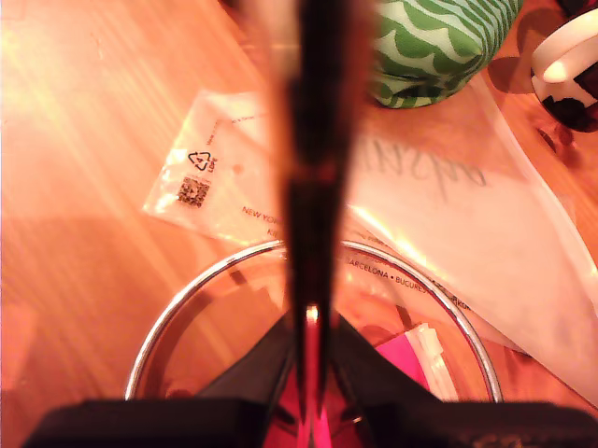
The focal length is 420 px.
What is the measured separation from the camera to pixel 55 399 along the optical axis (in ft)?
0.518

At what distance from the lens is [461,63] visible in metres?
0.200

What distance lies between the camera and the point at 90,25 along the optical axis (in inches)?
8.07

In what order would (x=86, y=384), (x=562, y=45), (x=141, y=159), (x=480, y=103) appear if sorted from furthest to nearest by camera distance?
(x=480, y=103) → (x=562, y=45) → (x=141, y=159) → (x=86, y=384)

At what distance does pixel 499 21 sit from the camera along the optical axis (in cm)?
22.9

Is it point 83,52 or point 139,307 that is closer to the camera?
point 139,307

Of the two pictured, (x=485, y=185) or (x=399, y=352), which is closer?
(x=399, y=352)

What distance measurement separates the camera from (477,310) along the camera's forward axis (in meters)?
0.220

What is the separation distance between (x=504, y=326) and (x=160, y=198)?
183 mm

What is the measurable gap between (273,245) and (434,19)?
128 mm

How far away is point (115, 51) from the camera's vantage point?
205mm

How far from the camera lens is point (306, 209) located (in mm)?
197

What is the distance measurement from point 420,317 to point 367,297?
0.097ft

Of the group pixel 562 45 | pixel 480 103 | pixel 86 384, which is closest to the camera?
pixel 86 384

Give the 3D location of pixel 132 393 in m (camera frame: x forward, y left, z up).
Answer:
(0.162, 0.066, -0.064)

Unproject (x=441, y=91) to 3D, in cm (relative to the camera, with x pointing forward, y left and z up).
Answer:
(24.1, -7.7, 7.6)

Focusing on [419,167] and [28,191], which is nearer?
[28,191]

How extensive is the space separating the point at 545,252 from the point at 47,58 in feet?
0.905

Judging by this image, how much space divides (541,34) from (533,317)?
0.206 metres

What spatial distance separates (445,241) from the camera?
0.226m

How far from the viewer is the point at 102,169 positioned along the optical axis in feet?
0.612

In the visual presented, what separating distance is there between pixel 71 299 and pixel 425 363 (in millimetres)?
158

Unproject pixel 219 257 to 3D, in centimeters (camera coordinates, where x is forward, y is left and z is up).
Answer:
(19.0, 3.9, -1.4)
